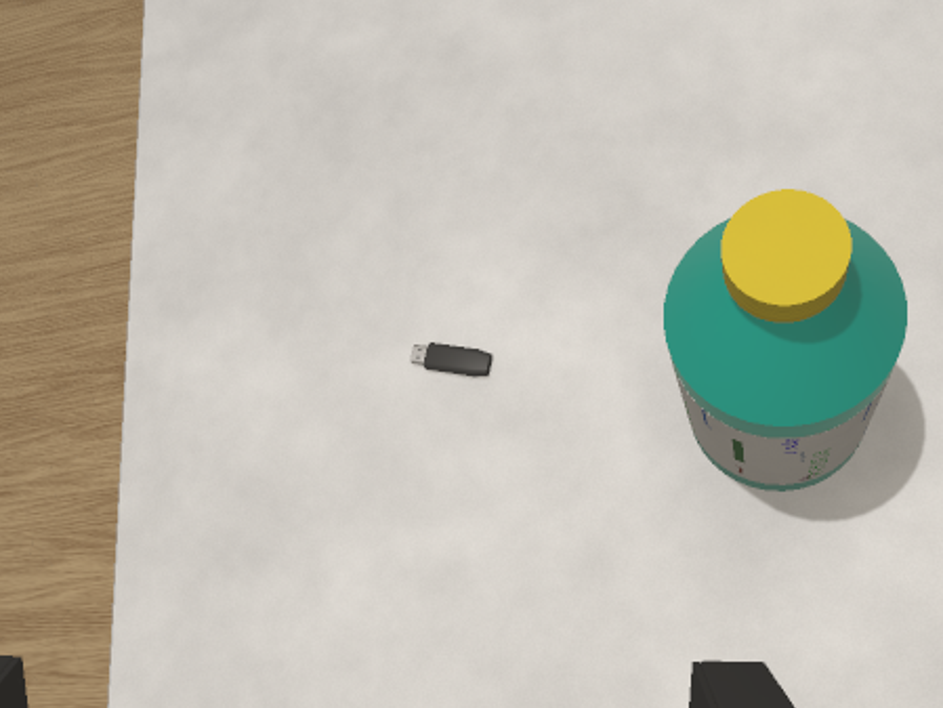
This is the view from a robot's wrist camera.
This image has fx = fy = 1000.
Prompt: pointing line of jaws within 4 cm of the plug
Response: yes

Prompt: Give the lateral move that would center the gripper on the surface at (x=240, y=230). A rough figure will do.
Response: left: 10 cm

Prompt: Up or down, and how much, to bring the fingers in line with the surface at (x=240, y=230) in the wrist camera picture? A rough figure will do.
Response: up: 3 cm

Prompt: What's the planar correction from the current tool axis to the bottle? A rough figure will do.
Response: right: 10 cm and up: 3 cm

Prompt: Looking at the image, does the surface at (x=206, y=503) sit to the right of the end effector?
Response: no

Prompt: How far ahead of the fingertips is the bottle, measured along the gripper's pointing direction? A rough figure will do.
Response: 12 cm

